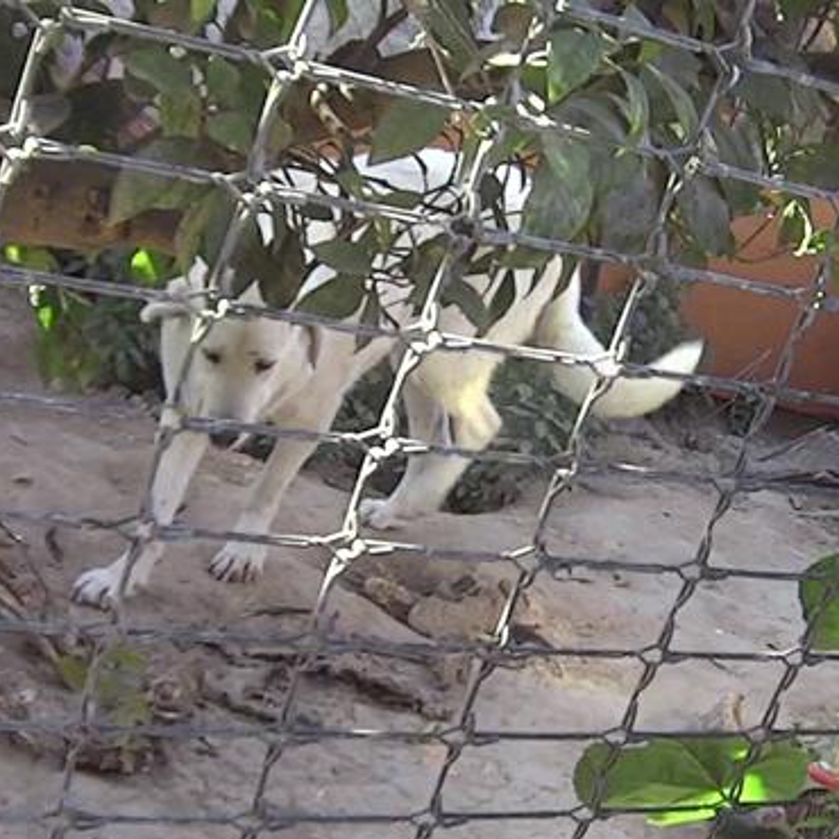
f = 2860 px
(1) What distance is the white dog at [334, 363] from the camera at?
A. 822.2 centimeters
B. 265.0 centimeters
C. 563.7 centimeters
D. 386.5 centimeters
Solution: D.
